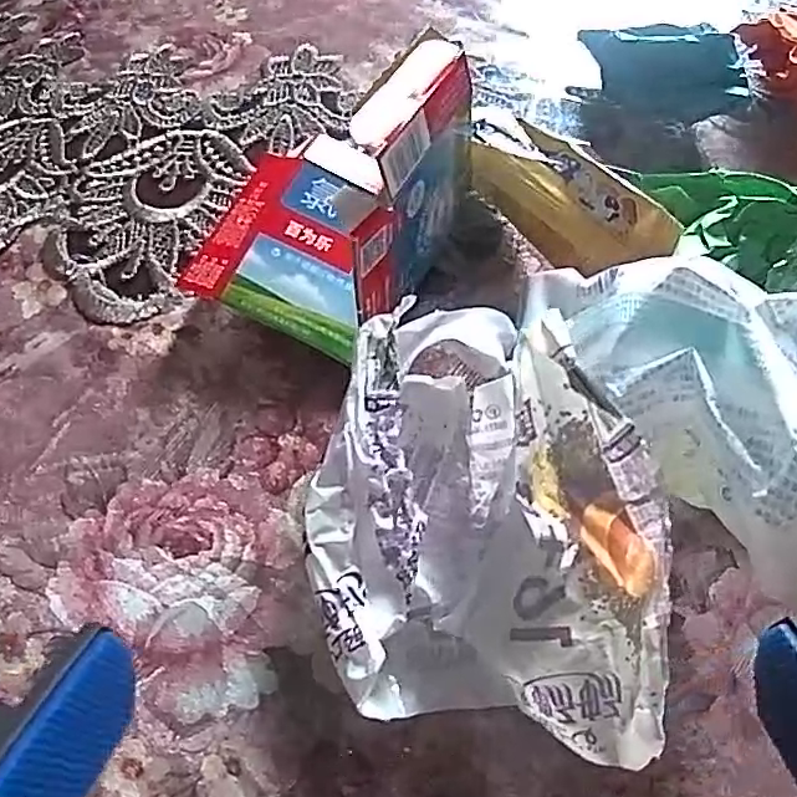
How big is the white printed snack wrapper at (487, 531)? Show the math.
Physical span ~ 9.4 cm
Endpoints: (482, 707), (494, 313)
Span in pixels = sqrt((494 - 482)**2 + (707 - 313)**2) = 394 px
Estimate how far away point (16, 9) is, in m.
0.295
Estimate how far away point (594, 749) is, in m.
0.140
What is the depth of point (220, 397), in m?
0.209
